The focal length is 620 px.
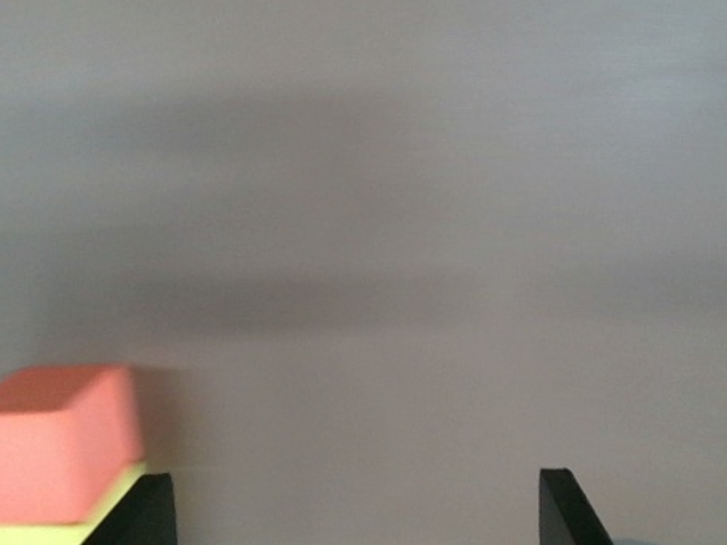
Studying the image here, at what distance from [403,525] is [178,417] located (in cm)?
15.2

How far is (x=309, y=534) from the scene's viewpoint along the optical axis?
39.1 centimetres

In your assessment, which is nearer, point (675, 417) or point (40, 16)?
point (40, 16)

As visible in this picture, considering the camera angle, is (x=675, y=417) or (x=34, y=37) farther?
(x=675, y=417)

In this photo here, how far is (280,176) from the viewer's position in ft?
1.084

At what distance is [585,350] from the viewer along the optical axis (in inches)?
13.55

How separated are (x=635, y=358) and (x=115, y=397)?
0.980 ft

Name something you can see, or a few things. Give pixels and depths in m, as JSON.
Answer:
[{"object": "orange block", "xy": [40, 440], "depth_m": 0.316}]

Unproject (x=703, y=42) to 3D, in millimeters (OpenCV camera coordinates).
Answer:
(170, -115, 295)

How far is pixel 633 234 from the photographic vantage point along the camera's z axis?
32.4cm

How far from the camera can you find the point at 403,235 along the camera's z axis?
33.4 cm

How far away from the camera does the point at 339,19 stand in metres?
0.307

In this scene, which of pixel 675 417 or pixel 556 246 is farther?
pixel 675 417

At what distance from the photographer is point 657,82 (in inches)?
11.88

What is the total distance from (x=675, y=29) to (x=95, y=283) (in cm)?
33.6

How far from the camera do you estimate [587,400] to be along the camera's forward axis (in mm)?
353

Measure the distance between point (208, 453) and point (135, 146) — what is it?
18.4 centimetres

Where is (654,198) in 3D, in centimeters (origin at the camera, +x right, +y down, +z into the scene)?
(15.4, -3.9, 31.8)
